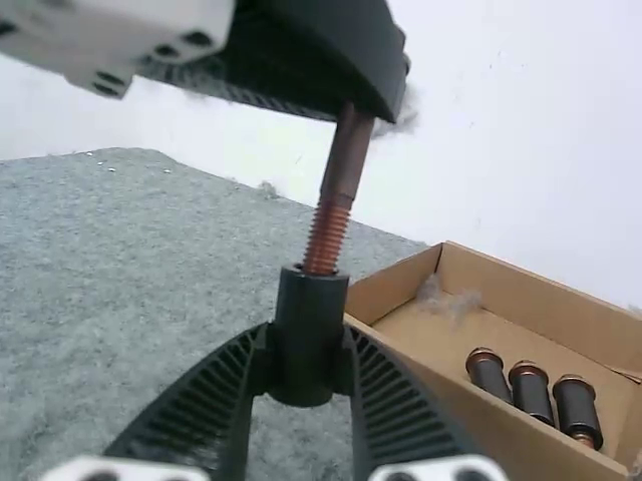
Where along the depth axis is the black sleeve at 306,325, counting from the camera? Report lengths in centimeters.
~11.5 cm
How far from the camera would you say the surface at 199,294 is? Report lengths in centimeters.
~33.7 cm
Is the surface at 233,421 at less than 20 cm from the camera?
yep
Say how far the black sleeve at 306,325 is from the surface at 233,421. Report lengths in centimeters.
~3.3 cm
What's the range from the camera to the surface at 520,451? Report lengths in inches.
~8.4 in
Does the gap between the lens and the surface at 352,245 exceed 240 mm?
yep
